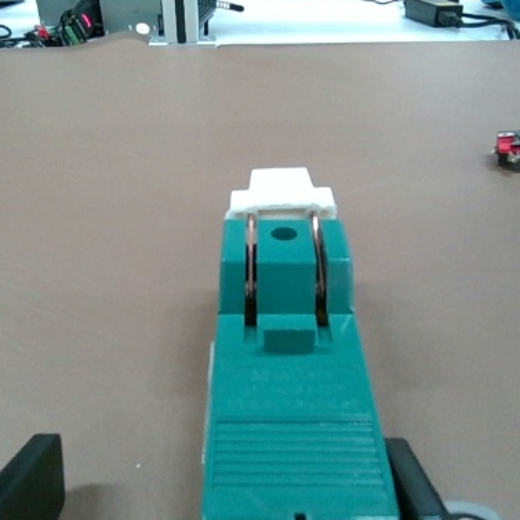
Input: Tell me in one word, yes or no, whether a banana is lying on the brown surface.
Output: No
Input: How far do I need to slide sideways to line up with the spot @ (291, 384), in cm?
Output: right: 2.1
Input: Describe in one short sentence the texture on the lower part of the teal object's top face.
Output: It has a series of parallel horizontal ridges.
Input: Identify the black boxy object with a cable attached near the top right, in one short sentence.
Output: It looks like a power adapter.
